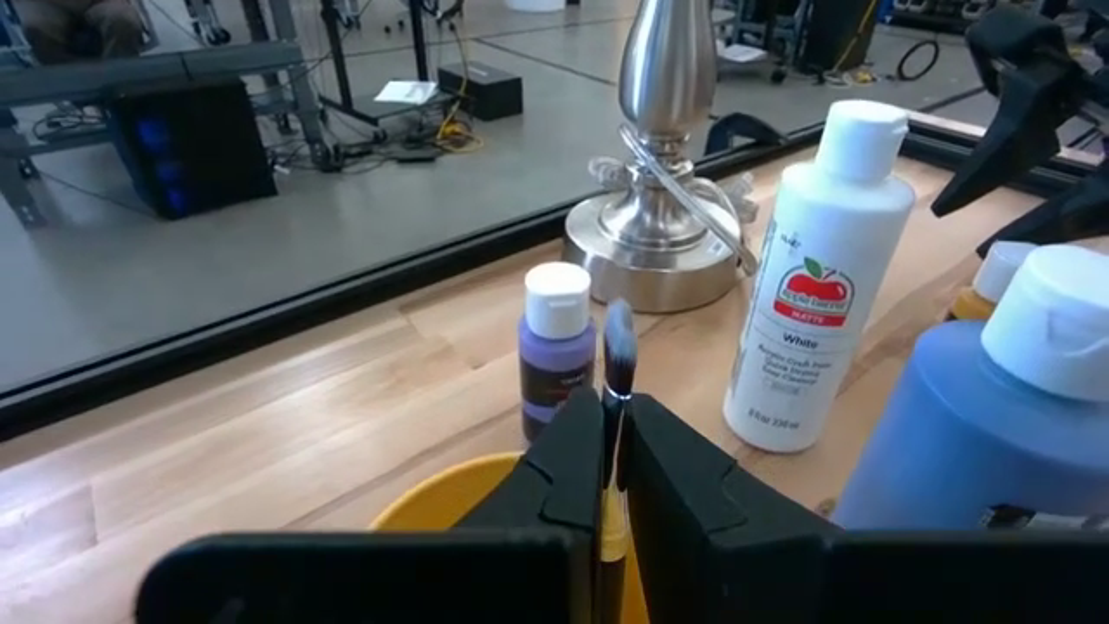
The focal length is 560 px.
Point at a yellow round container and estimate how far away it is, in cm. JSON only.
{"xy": [434, 505], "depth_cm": 13.8}
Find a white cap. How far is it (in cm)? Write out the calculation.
Position in the image: (1045, 335)
Opposite edges: (1044, 246), (1044, 389)
Apparent size = 389 - 246 = 143 px
Actual size: about 3.0 cm
Distance from the camera = focal length * actual size / apparent size = 560 * 3.0 / 143 = 11.7 cm
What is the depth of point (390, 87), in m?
3.185
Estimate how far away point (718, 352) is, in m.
0.345
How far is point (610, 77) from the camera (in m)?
3.853
